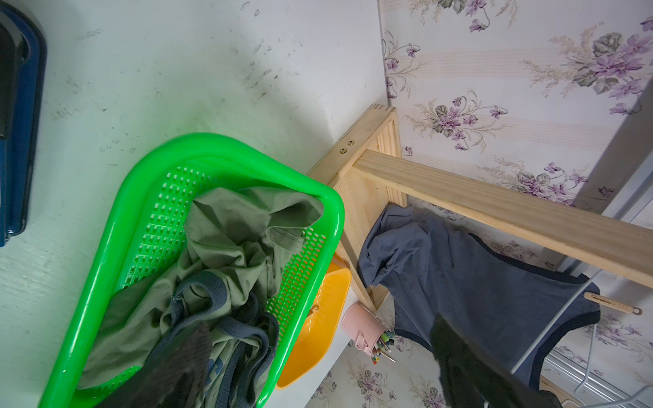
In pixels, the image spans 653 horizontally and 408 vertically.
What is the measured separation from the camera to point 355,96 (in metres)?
0.412

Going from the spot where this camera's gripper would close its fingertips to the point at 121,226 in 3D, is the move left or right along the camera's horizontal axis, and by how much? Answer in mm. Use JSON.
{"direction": "left", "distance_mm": 138}

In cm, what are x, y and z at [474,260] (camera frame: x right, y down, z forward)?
(38.0, 13.9, 57.4)

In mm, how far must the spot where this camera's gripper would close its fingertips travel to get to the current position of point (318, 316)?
507

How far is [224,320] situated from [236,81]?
270mm

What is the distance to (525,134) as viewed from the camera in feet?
1.287

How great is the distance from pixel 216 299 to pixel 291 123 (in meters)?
0.237

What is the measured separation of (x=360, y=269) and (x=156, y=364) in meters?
0.603

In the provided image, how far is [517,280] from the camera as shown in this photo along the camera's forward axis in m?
0.511

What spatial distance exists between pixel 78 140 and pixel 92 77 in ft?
0.168

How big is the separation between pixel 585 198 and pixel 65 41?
703 millimetres

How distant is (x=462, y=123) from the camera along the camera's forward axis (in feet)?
1.483

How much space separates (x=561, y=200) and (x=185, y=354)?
1.994 ft

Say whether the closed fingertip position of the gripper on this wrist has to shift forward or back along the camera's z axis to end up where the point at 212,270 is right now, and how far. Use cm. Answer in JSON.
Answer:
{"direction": "forward", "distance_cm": 16.5}

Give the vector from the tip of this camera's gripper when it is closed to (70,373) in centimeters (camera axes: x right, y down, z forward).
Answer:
(-18.2, 6.5, 6.9)

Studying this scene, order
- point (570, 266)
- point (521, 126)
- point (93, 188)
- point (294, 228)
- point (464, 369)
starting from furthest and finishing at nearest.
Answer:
point (570, 266)
point (521, 126)
point (294, 228)
point (93, 188)
point (464, 369)

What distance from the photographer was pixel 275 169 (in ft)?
0.753

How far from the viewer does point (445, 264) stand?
0.617 metres

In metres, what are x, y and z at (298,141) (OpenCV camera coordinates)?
(-0.039, -0.088, 0.358)

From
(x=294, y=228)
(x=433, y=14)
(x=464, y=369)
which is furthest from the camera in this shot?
(x=433, y=14)

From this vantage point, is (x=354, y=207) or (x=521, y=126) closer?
(x=521, y=126)

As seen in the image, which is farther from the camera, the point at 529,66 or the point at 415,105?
the point at 415,105

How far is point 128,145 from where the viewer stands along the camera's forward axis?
219 mm

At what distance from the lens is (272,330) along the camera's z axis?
1.121 feet

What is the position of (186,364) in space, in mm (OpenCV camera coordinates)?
(-47, 53, 79)

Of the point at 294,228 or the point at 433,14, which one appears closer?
the point at 294,228

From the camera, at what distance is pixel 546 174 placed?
0.414m
